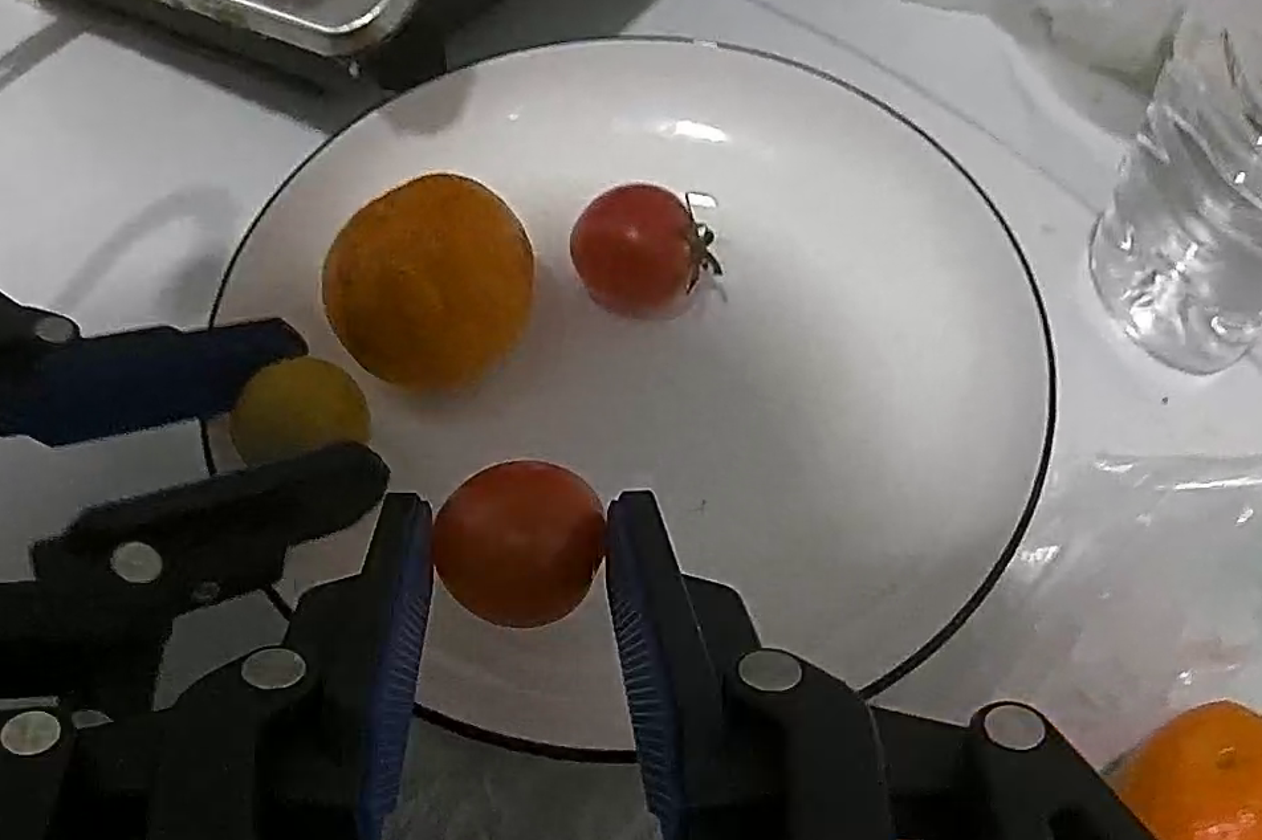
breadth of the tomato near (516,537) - 2.5 cm
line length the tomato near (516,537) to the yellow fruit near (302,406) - 4.6 cm
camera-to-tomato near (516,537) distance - 11.5 cm
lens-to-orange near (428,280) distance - 15.1 cm
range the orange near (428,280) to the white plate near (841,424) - 9.0 cm
